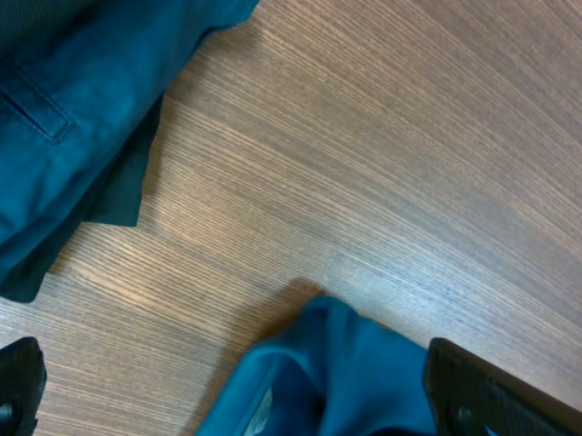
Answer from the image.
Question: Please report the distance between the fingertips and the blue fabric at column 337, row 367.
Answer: 215 millimetres

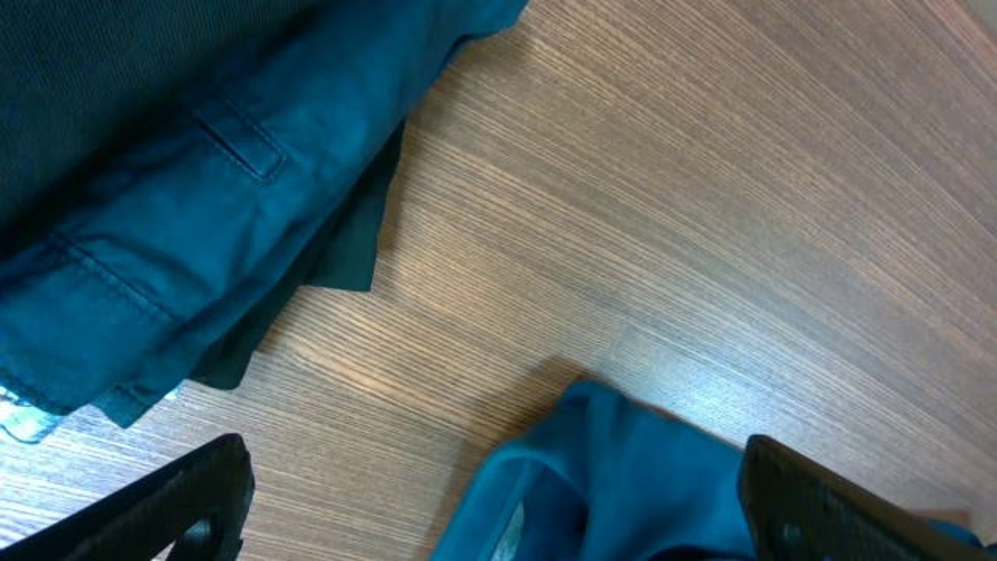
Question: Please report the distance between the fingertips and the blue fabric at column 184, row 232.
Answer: 133 millimetres

